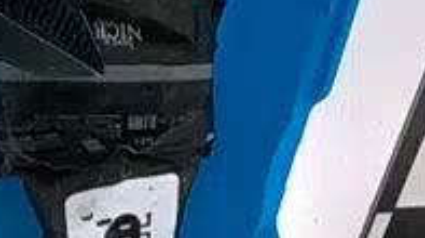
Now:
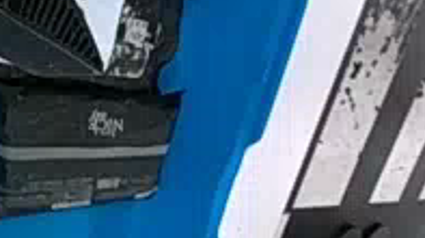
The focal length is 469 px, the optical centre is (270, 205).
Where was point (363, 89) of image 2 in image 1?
out of view
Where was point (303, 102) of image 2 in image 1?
[396, 64]
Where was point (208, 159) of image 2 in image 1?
[261, 124]
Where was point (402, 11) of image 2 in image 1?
out of view
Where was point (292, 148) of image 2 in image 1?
[383, 122]
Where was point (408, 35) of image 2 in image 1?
out of view
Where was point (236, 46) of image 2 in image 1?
out of view
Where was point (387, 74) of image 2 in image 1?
out of view
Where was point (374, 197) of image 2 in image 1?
out of view
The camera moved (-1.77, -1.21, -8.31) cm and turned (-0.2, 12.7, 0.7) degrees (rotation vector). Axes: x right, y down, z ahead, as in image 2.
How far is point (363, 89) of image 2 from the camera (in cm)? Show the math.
In image 1: out of view, so can't triangulate
Depth ≈ 201.6 cm
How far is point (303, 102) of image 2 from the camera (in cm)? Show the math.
In image 1: (396, 64)
Lens distortion: small
With the camera's turn undone = (396, 64) rotated by (0.2, -12.7, -0.7) degrees = (288, 66)
Shift in y = 66 - 102 = -36 px
Pixels from centre = 66 - 205 = -139 px
Depth = (focal length × move down - pixels from centre × move ahead) / shift = (469 × (-1.21) - (-139) × (-8.31)) / (-36) = (-567.49 - 1155.09) / (-36) = -1722.58 / (-36) = 47.8 cm
